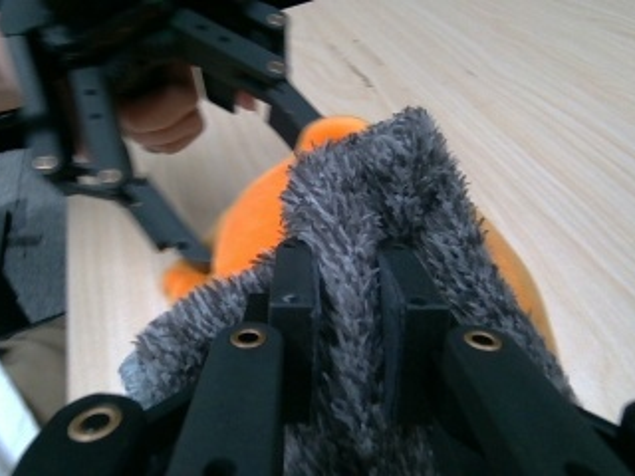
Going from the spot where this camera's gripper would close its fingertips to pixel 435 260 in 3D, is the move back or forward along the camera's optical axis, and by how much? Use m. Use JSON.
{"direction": "back", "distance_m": 0.024}

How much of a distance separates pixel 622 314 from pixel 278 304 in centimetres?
21.9

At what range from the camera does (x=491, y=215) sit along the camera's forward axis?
0.884 feet

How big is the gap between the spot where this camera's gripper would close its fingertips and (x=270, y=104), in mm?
79

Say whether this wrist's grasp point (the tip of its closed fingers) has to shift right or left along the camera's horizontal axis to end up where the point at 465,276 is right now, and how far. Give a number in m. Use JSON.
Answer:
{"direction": "right", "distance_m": 0.026}

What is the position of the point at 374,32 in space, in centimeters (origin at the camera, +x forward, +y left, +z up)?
(43.7, -5.7, 20.7)

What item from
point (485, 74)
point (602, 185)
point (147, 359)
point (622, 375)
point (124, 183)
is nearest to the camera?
point (147, 359)

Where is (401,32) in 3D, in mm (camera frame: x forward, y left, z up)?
(430, -83, 204)

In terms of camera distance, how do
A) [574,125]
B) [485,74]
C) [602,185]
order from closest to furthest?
[602,185] → [574,125] → [485,74]

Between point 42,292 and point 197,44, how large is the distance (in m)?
1.184

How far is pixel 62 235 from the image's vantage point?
1.232m

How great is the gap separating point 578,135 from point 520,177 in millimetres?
62

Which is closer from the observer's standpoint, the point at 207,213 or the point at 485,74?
the point at 207,213

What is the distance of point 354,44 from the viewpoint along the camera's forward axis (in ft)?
1.395

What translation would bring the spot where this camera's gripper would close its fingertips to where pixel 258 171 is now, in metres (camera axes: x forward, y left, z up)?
(0.206, 0.047, 0.056)

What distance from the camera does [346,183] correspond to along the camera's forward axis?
0.284ft

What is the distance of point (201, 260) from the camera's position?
0.454 ft

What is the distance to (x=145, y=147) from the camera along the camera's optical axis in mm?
219

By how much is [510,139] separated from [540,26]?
0.578ft

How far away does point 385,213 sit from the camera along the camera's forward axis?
8.5 centimetres

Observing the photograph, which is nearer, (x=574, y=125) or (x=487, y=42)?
(x=574, y=125)

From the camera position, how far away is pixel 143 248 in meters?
0.280

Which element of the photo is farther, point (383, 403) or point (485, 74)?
point (485, 74)

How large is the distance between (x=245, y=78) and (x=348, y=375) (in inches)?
5.08

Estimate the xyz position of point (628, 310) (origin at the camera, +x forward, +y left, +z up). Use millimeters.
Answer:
(221, -154, -36)

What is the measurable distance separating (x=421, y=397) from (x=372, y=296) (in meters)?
0.019

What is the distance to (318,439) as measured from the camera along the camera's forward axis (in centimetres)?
7.6
